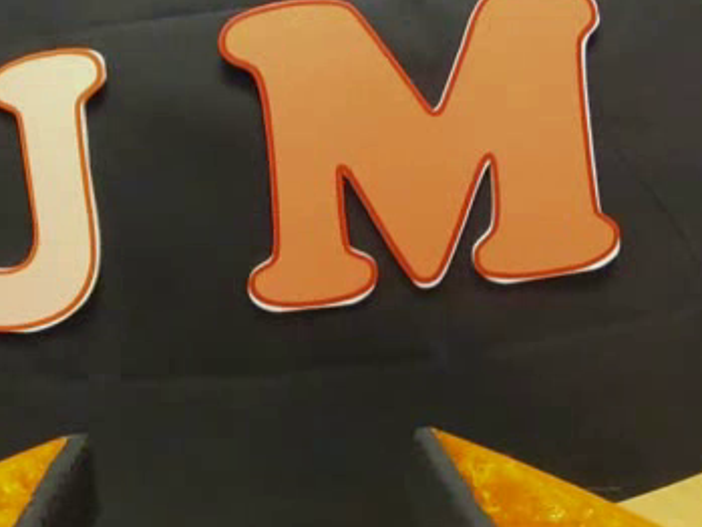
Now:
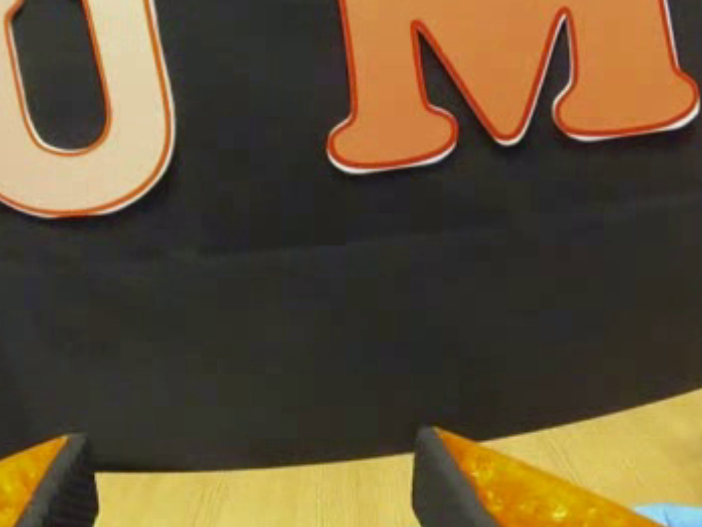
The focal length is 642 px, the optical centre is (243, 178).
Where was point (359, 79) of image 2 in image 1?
[282, 221]
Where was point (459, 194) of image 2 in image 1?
[376, 331]
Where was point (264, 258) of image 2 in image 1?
[180, 383]
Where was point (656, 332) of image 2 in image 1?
[569, 456]
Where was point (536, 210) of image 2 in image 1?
[451, 345]
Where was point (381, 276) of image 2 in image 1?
[294, 404]
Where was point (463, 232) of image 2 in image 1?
[377, 365]
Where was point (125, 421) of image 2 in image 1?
hidden
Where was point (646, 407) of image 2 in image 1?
hidden
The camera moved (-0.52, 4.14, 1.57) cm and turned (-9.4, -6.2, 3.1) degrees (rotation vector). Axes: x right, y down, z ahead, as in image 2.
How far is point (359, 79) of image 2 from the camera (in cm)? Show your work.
Match in image 1: (282, 221)
Lens distortion: too large to triangulate
Depth by eye ≈ 55.7 cm
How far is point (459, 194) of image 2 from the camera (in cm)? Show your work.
Match in image 1: (376, 331)
Lens distortion: too large to triangulate
Depth by eye ≈ 57.2 cm
